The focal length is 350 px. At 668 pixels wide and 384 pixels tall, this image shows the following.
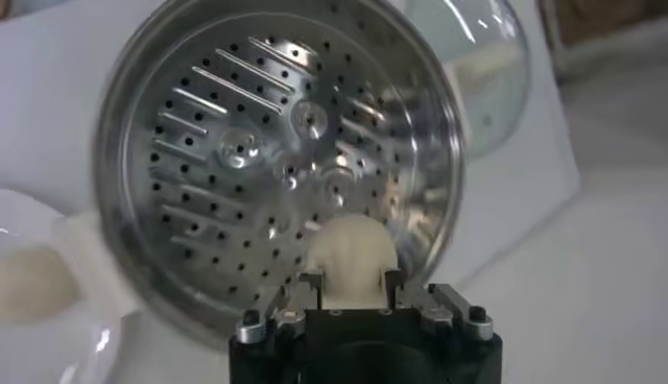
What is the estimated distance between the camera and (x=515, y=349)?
46.9 cm

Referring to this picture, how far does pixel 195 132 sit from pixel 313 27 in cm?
14.8

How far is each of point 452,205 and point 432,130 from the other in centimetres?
7.6

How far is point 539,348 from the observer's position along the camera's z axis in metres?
0.455

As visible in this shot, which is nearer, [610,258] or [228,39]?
[228,39]

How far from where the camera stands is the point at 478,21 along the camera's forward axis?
584 mm

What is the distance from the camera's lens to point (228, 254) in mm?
321

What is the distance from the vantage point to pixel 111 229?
0.226 m

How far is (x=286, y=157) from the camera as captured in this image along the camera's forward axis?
0.329 metres

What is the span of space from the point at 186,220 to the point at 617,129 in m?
1.119

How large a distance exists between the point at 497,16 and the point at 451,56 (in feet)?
0.420

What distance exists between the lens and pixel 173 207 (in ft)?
0.976

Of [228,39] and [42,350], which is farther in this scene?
[42,350]

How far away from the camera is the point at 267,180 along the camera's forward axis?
0.325 metres

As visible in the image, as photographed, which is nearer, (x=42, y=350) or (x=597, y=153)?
(x=42, y=350)

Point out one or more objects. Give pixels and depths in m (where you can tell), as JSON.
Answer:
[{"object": "baozi", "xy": [350, 247]}, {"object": "tray", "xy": [240, 157], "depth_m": 0.313}]

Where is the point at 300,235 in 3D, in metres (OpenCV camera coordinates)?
(-0.037, 0.037, 0.348)

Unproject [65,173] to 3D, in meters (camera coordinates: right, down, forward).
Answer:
(-0.304, -0.028, 0.382)
